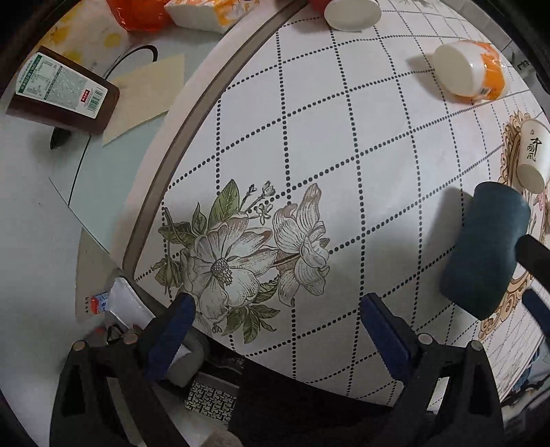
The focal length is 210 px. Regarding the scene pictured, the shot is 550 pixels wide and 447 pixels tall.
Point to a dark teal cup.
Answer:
(485, 251)

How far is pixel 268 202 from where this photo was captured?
193 millimetres

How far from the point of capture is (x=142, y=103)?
0.647 feet

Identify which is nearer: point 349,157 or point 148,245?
point 349,157

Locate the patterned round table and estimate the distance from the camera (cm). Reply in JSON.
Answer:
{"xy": [343, 144], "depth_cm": 18.2}

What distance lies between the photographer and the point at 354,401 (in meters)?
0.224

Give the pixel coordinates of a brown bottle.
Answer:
[57, 89]

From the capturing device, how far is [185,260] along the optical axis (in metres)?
0.206

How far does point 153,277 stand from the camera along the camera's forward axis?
211mm

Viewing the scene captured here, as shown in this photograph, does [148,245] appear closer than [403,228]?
No

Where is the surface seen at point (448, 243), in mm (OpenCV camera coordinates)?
(189, 11, 176)

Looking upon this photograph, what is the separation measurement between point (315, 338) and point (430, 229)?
0.545 ft

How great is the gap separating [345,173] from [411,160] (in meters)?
0.076

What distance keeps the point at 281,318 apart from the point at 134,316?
2.186 ft

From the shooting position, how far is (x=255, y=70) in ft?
0.600

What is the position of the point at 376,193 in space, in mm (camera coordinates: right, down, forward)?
(94, -38, 182)

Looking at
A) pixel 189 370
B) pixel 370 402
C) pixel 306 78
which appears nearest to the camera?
pixel 306 78

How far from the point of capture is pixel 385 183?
0.180m

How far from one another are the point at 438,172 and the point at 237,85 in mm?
237

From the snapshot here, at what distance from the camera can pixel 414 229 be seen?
0.589ft
